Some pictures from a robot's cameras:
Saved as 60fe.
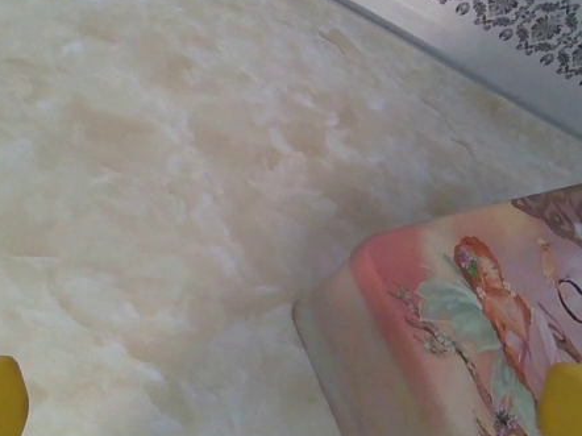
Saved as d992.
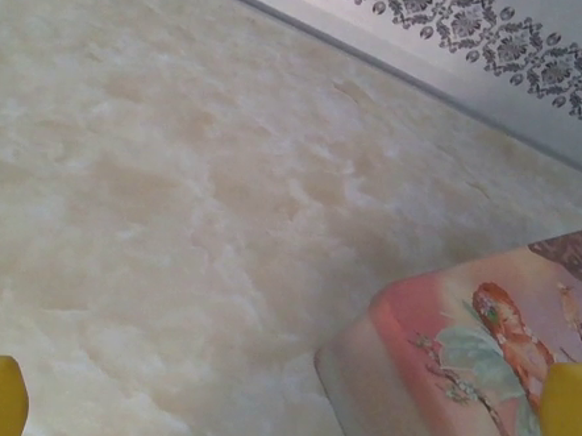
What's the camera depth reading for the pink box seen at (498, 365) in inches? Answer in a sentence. The range from the camera to the pink box seen at (498, 365) is 10.4 in.
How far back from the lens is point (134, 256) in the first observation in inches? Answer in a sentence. Point (134, 256) in the first observation has a depth from the camera of 11.4 in.
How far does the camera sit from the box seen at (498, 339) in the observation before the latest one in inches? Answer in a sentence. The camera sees the box seen at (498, 339) in the observation before the latest one at a depth of 10.3 in.
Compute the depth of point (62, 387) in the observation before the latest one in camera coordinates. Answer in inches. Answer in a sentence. Point (62, 387) in the observation before the latest one lies at roughly 9.5 in from the camera.
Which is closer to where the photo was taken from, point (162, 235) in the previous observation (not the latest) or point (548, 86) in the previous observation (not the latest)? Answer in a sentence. Out of point (162, 235) in the previous observation (not the latest) and point (548, 86) in the previous observation (not the latest), closest to the camera is point (162, 235) in the previous observation (not the latest).
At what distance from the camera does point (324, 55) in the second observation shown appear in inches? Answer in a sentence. From the lens, point (324, 55) in the second observation shown is about 20.8 in away.
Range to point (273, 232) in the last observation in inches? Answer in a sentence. Point (273, 232) in the last observation has a depth from the camera of 14.5 in.
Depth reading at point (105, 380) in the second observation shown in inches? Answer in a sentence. Along the camera's viewing axis, point (105, 380) in the second observation shown is 10.5 in out.
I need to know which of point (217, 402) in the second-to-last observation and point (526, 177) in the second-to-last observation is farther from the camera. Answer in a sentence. Ranking point (217, 402) in the second-to-last observation and point (526, 177) in the second-to-last observation by depth, the farther comes out as point (526, 177) in the second-to-last observation.
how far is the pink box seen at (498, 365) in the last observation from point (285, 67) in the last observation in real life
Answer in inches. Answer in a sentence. From point (285, 67) in the last observation to the pink box seen at (498, 365) in the last observation it is 13.0 in.
